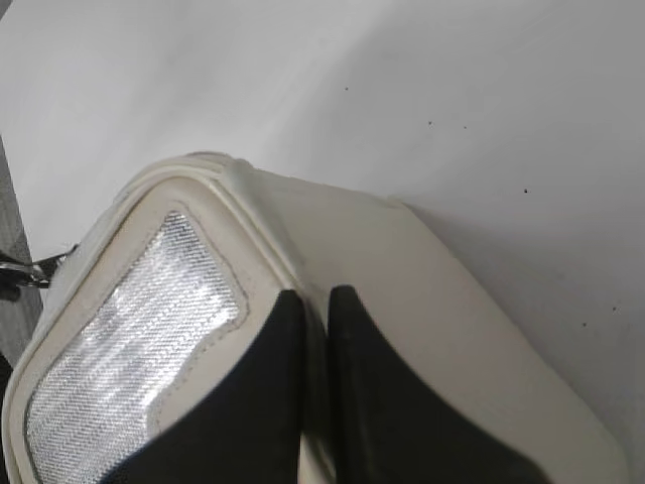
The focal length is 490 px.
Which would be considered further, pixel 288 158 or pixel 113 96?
pixel 113 96

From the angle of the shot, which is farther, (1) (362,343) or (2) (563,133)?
(2) (563,133)

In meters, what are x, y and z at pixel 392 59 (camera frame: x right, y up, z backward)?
(0.038, 0.092, -0.279)

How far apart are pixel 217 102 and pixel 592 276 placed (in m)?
0.265

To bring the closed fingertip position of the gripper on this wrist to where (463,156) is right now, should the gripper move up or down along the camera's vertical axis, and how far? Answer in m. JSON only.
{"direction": "up", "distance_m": 0.059}

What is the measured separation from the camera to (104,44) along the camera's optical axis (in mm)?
456

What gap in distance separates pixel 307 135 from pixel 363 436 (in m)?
0.255

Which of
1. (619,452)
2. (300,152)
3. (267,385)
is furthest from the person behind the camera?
(300,152)

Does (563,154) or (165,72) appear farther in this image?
(165,72)

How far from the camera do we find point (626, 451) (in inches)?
7.77

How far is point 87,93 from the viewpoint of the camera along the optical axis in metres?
0.463

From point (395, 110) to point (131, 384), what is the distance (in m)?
0.190

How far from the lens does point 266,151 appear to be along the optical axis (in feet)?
1.065

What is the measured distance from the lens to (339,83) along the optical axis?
0.297m

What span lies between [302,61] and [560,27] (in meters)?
0.151

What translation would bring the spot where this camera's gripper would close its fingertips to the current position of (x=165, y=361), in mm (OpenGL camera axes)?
(-48, -17, -32)

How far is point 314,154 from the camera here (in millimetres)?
301

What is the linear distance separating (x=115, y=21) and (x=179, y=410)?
0.409 m

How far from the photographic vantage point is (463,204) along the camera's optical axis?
24.6 cm

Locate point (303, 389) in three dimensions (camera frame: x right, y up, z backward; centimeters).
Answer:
(-0.4, -3.2, -9.5)

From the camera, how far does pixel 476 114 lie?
24.7 cm

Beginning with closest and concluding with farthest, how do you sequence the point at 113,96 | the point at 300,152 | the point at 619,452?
the point at 619,452 → the point at 300,152 → the point at 113,96

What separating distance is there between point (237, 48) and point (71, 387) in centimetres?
25.6

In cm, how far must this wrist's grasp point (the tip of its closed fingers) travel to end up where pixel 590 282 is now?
14.6

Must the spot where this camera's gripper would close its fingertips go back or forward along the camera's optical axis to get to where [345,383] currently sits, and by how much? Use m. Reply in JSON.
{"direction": "back", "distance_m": 0.041}

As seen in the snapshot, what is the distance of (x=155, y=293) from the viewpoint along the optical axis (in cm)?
15.5

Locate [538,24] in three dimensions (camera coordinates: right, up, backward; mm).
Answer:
(101, 94, -236)
